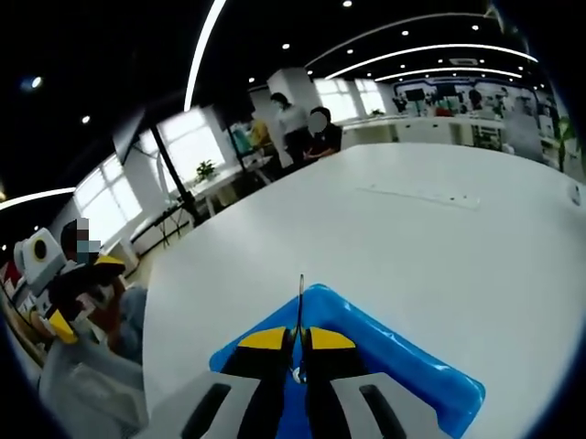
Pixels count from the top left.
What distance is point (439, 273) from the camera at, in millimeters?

176 millimeters

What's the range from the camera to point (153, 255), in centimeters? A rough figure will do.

312 centimeters

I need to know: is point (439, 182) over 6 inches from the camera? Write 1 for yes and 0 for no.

1

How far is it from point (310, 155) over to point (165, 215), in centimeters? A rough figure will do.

170 centimeters

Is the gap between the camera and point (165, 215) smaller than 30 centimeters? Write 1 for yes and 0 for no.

0

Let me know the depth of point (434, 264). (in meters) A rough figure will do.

0.19 meters

